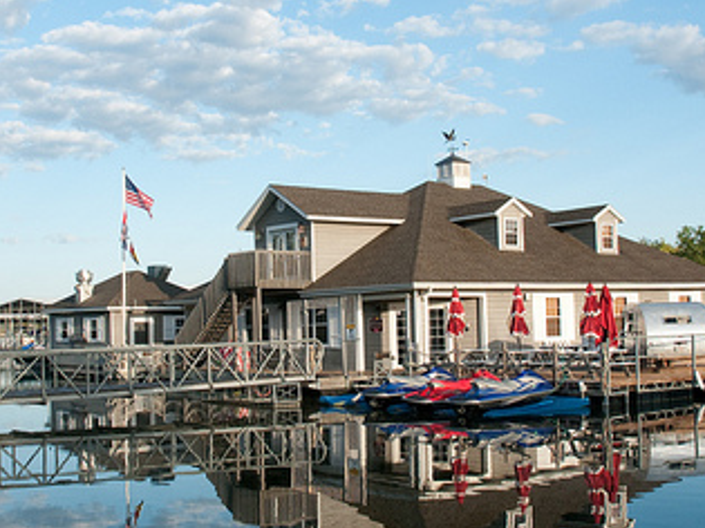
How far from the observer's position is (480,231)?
125 feet

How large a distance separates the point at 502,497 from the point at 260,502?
395 cm

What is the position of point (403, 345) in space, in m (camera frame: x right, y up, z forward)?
(1.74, -2.79, 33.95)

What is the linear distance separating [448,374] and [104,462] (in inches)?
437

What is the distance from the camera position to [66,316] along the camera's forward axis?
54.5m

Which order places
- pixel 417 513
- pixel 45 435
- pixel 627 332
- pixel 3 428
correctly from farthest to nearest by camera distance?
pixel 627 332 → pixel 3 428 → pixel 45 435 → pixel 417 513

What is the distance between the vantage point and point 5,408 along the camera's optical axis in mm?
38521

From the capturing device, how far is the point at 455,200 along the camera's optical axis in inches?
1639

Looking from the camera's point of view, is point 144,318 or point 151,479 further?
point 144,318

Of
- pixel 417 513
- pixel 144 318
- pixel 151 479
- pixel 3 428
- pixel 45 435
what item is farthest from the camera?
pixel 144 318

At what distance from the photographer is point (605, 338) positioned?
28074 millimetres

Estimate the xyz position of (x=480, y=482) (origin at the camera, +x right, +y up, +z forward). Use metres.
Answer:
(2.24, -3.86, 17.72)

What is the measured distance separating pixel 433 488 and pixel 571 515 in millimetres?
2888

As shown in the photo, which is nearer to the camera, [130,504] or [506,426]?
[130,504]

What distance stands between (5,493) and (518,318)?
18.6 meters

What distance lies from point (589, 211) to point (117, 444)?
77.1 feet

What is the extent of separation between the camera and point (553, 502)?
15.8m

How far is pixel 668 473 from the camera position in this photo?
61.6ft

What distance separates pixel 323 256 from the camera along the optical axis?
122 ft

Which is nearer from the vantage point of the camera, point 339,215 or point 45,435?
point 45,435

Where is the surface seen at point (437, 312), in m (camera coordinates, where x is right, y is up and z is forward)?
(2.84, -1.62, 33.39)

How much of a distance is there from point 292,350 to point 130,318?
67.0 ft

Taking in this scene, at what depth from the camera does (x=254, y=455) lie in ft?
71.3
